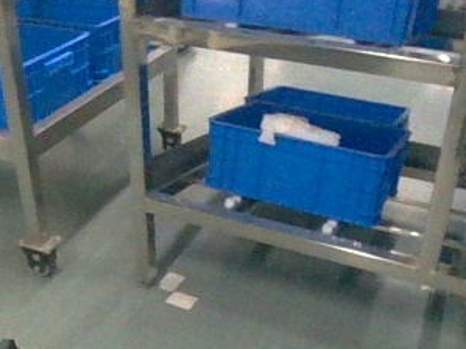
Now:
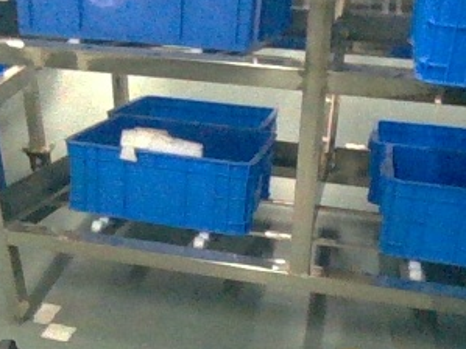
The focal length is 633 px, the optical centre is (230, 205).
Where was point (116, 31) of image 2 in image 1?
[273, 19]
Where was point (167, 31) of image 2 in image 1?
[324, 21]
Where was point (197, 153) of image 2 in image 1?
[334, 142]
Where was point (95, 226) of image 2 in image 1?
[228, 203]
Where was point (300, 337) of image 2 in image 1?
[416, 334]
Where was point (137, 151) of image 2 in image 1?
[276, 136]
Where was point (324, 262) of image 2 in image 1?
[449, 262]
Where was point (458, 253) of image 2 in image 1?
out of view
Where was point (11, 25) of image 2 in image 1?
[174, 8]
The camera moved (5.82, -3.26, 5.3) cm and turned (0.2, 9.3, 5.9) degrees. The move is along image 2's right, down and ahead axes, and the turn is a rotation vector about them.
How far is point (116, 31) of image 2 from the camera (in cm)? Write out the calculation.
Match in image 1: (273, 19)
Lens distortion: small
Without the rotation = (273, 19) rotated by (-0.2, -9.3, -5.9) degrees = (151, 22)
Disparity in x = 151 - 116 = 35 px
Pixels from centre = 151 - 230 = -79 px
Depth = (focal length × move right - pixels from centre × move ahead) / disparity = (633 × 5.82 - (-79) × 5.3) / 35 = (3684.06 - (-418.7)) / 35 = 4102.76 / 35 = 117.2 cm
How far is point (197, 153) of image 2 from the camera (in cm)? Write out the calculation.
Match in image 1: (334, 142)
Lens distortion: small
Without the rotation = (334, 142) rotated by (-0.2, -9.3, -5.9) degrees = (224, 140)
Disparity in x = 224 - 197 = 27 px
Pixels from centre = 224 - 230 = -6 px
Depth = (focal length × move right - pixels from centre × move ahead) / disparity = (633 × 5.82 - (-6) × 5.3) / 27 = (3684.06 - (-31.8)) / 27 = 3715.86 / 27 = 137.6 cm
